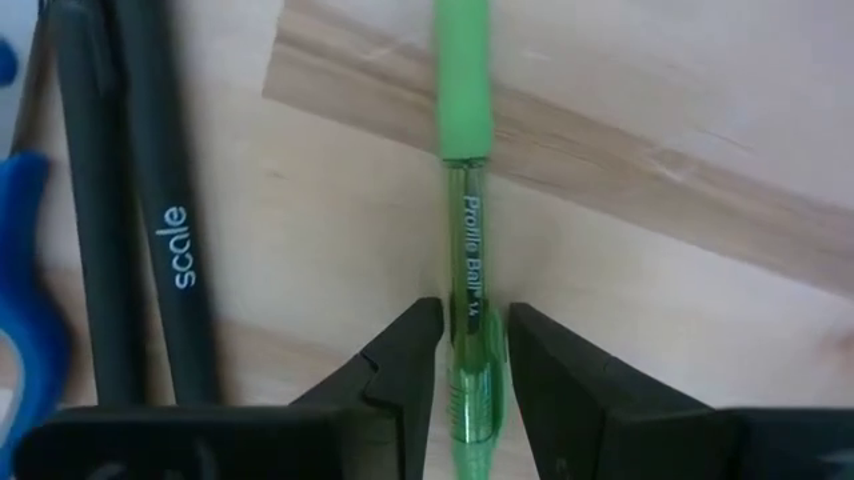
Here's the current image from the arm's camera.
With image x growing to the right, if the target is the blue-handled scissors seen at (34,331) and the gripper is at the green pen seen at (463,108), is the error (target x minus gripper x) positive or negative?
negative
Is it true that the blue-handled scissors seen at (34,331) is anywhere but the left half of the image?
no
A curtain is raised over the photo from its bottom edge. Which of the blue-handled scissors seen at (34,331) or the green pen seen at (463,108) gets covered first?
the blue-handled scissors
